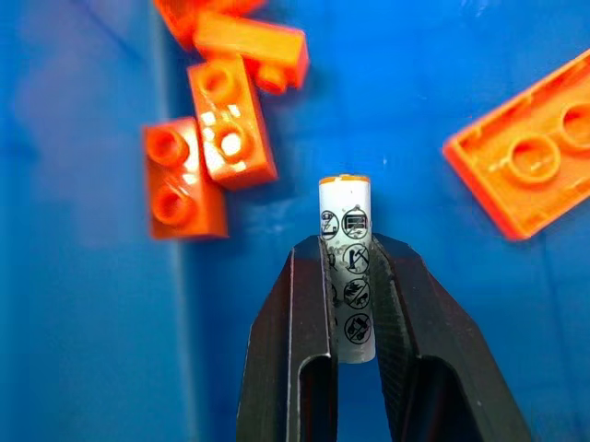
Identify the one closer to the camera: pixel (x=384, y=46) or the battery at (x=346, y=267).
The battery at (x=346, y=267)
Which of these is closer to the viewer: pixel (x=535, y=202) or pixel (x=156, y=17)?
Pixel (x=535, y=202)
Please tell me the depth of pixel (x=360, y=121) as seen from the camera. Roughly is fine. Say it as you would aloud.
One hundred nineteen millimetres
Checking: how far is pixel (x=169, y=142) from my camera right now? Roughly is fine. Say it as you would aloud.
One hundred eight millimetres
